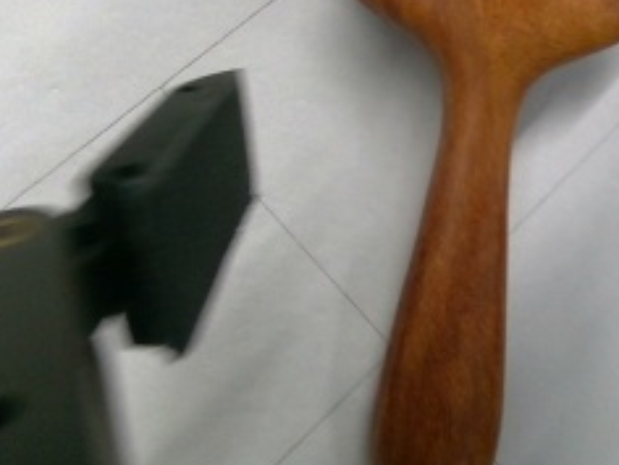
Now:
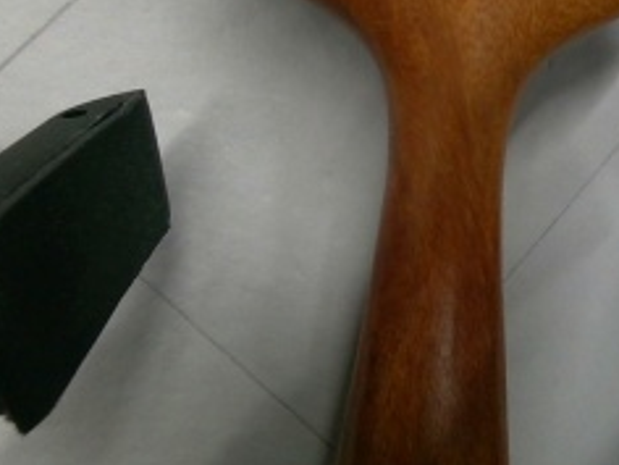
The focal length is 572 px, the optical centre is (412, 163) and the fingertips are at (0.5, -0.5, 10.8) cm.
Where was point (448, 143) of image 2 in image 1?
[479, 119]
